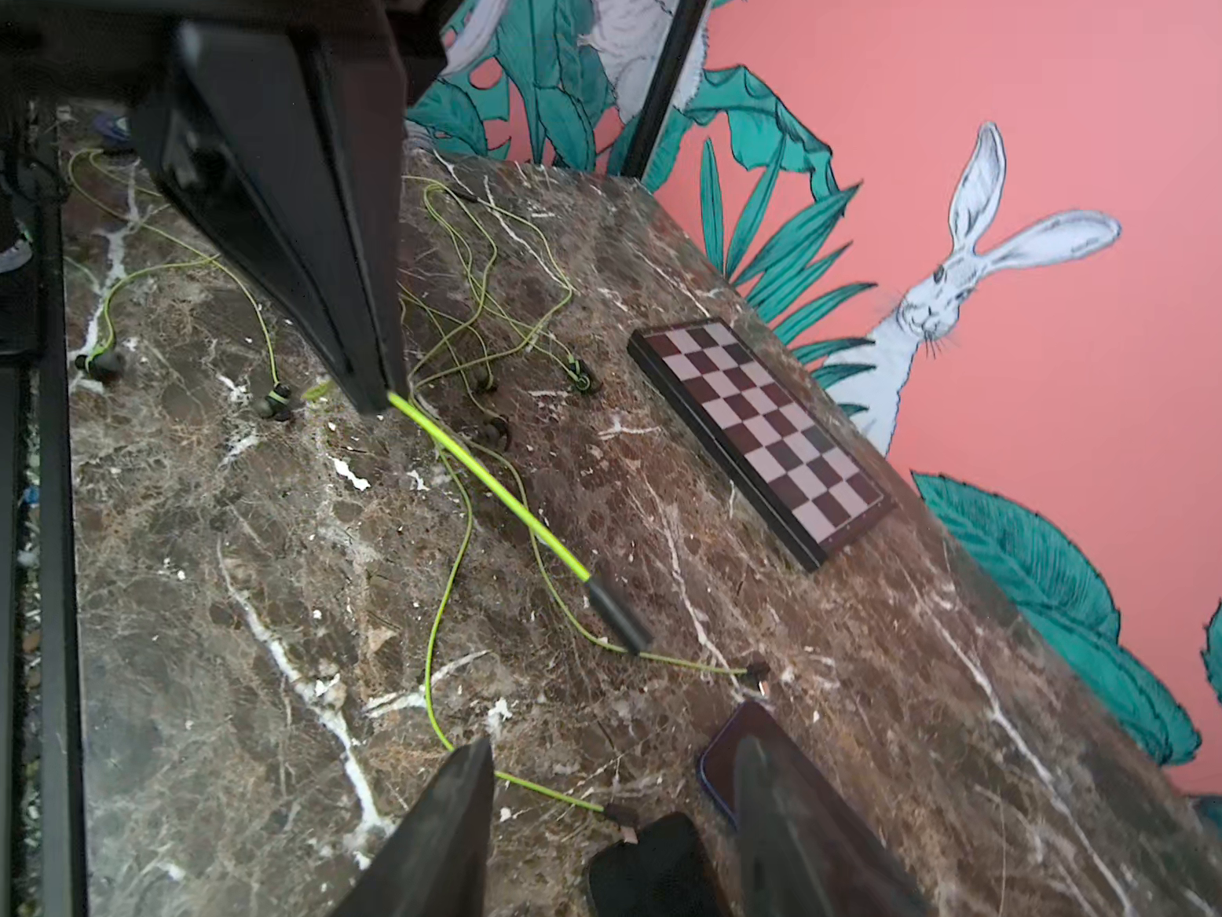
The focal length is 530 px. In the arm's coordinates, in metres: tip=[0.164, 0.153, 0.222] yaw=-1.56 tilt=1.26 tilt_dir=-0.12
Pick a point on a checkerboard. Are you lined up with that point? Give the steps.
Checkerboard: at (811, 489)
Where the gripper would land if lowered vertically: (432, 915)
Gap right in the image ≈ 0.271 m
Gap up in the image ≈ 0.300 m
Image right, in the arm's axes = (cos(yaw), sin(yaw)) = (cos(-1.56), sin(-1.56)) = (0.011, -1.000)
Image up, in the arm's axes = (-sin(yaw), cos(yaw)) = (1.000, 0.011)
Move = gap right · image right + gap up · image up = 0.271 · (0.011, -1.000) + 0.300 · (1.000, 0.011) = (0.303, -0.268) m
Target = tip + move = (0.164, 0.153) + (0.303, -0.268) = (0.467, -0.115) m
Length of the move = √(0.303² + (-0.268)²) = 0.405 m
Lined up (within 0.02 m)? 0.405 ≥ 0.02, so no
